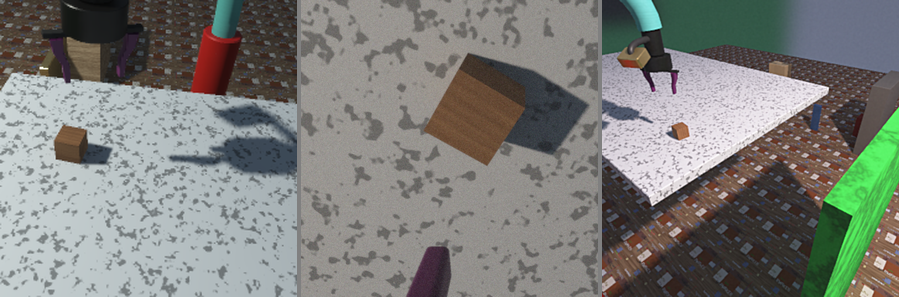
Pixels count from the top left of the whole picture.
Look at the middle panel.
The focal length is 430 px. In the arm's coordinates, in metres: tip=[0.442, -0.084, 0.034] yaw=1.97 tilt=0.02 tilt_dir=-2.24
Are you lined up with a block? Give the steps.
Block: pixel (477, 110)
Spot straight below the gripper: (540, 111)
Offset right in the image ≈ -0.030 m
Offset up in the image ≈ 0.013 m
Image right, in the arm's axes = (cos(yaw), sin(yaw)) = (cos(1.97), sin(1.97)) = (-0.389, 0.921)
Image up, in the arm's axes = (-sin(yaw), cos(yaw)) = (-0.921, -0.389)
Move = offset right × image right + offset up × image up = -0.030 × (-0.389, 0.921) + 0.013 × (-0.921, -0.389) = (0.000, -0.033) m
Target = tip + move = (0.442, -0.084) + (0.000, -0.033) = (0.442, -0.117) m
Length of the move = √(0.000² + (-0.033)²) = 0.033 m
Lined up (within 0.02 m)? 0.033 ≥ 0.02, so no
